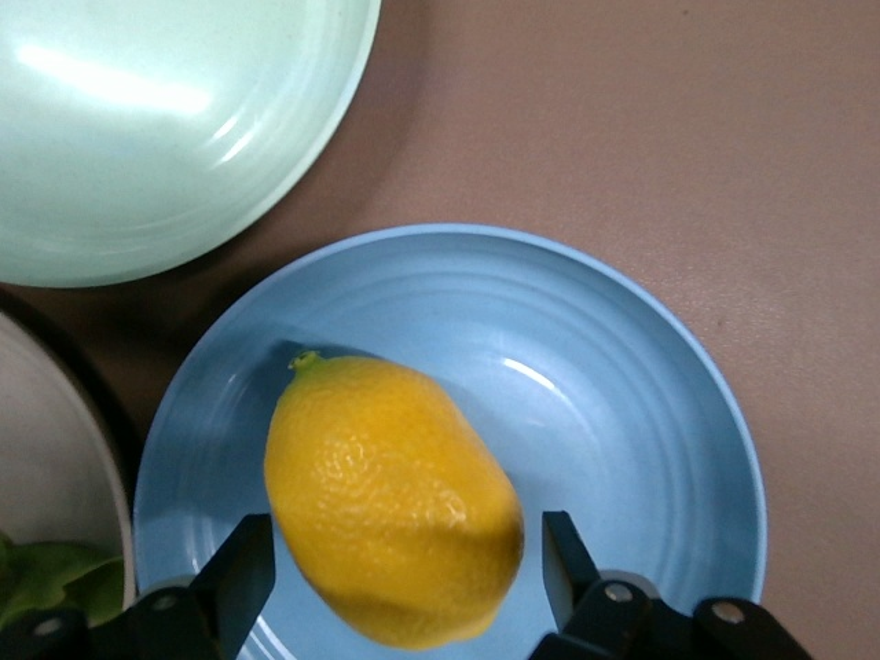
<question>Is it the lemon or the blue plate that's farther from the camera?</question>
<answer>the blue plate</answer>
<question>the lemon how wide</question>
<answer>5.6 cm</answer>
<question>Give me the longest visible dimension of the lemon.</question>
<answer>8.3 cm</answer>
